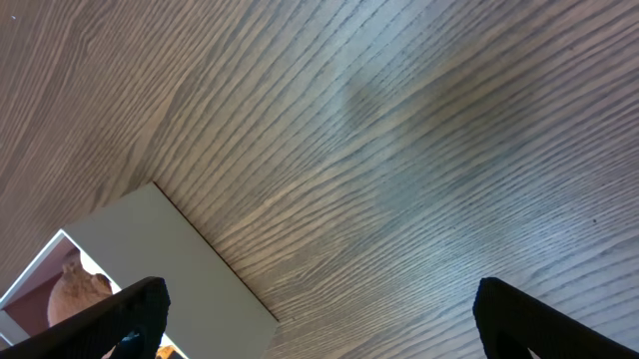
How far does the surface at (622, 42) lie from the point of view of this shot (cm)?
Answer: about 18 centimeters
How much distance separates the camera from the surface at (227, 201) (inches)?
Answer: about 12 inches
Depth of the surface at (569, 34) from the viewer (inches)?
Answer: about 7 inches
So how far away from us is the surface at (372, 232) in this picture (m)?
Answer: about 0.27 meters
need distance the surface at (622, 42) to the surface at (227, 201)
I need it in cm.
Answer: about 29 centimeters
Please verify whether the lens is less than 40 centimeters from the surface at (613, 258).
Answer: yes
